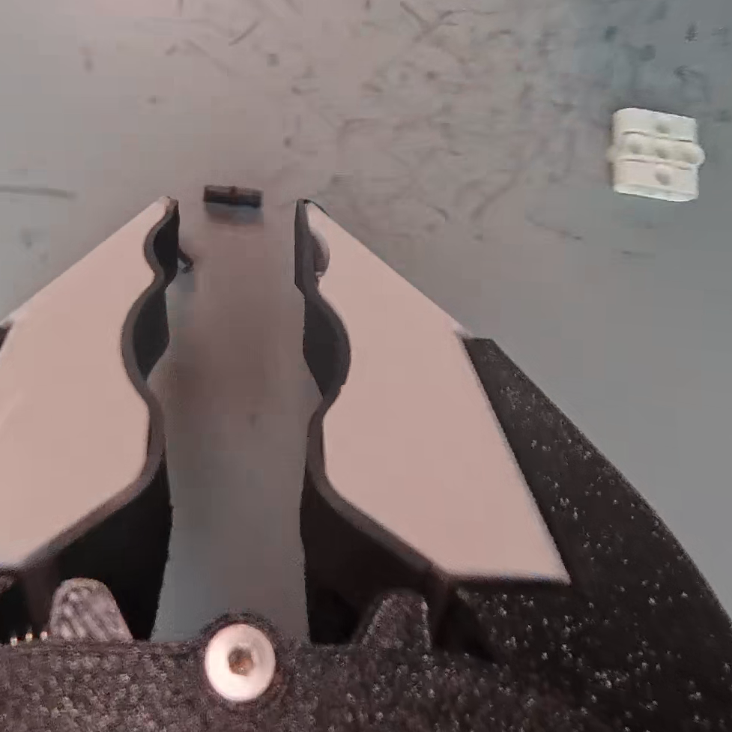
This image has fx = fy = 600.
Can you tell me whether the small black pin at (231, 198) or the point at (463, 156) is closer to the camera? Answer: the small black pin at (231, 198)
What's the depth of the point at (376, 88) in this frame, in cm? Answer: 17.5cm
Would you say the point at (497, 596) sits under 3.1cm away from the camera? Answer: no
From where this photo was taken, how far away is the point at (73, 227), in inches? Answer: 5.8in
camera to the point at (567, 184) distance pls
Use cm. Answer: 19.0cm
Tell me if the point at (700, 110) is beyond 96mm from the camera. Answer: yes
